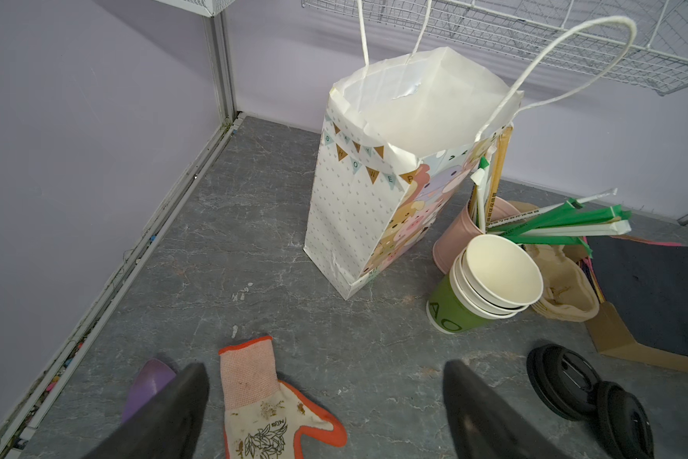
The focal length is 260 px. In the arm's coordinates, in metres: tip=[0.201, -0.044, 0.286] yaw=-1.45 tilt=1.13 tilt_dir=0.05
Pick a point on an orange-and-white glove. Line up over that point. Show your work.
Orange-and-white glove: pixel (269, 414)
Spot straight below the gripper: (284, 424)
Gap right in the picture: about -0.018 m
Gap up in the picture: about 0.009 m
Picture right, in the arm's axes = (cos(yaw), sin(yaw)) = (cos(-1.45), sin(-1.45)) = (0.121, -0.993)
Picture up, in the arm's axes = (-sin(yaw), cos(yaw)) = (0.993, 0.121)
Move = gap right * picture right + gap up * picture up = -0.018 * (0.121, -0.993) + 0.009 * (0.993, 0.121) = (0.007, 0.019) m
Target = tip + move = (0.201, -0.044) + (0.007, 0.019) = (0.208, -0.025) m
Distance to move = sqrt(0.007^2 + 0.019^2) = 0.02025 m
Lined up already (within 0.02 m)? 0.02025 >= 0.02, so no
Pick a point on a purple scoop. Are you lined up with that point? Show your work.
Purple scoop: pixel (155, 375)
Spot straight below the gripper: (284, 424)
Gap right in the picture: about -0.158 m
Gap up in the picture: about 0.044 m
Picture right, in the arm's axes = (cos(yaw), sin(yaw)) = (cos(-1.45), sin(-1.45)) = (0.121, -0.993)
Picture up, in the arm's axes = (-sin(yaw), cos(yaw)) = (0.993, 0.121)
Move = gap right * picture right + gap up * picture up = -0.158 * (0.121, -0.993) + 0.044 * (0.993, 0.121) = (0.025, 0.162) m
Target = tip + move = (0.201, -0.044) + (0.025, 0.162) = (0.226, 0.118) m
Distance to move = sqrt(0.025^2 + 0.162^2) = 0.164 m
Lined up (within 0.02 m)? 0.164 >= 0.02, so no
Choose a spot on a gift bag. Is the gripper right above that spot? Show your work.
Gift bag: pixel (422, 111)
Spot straight below the gripper: (284, 424)
Gap right in the picture: about 0.170 m
Gap up in the picture: about 0.357 m
Picture right, in the arm's axes = (cos(yaw), sin(yaw)) = (cos(-1.45), sin(-1.45)) = (0.121, -0.993)
Picture up, in the arm's axes = (-sin(yaw), cos(yaw)) = (0.993, 0.121)
Move = gap right * picture right + gap up * picture up = 0.170 * (0.121, -0.993) + 0.357 * (0.993, 0.121) = (0.375, -0.126) m
Target = tip + move = (0.201, -0.044) + (0.375, -0.126) = (0.576, -0.170) m
Distance to move = sqrt(0.375^2 + (-0.126)^2) = 0.396 m
Lined up (within 0.02 m)? 0.396 >= 0.02, so no
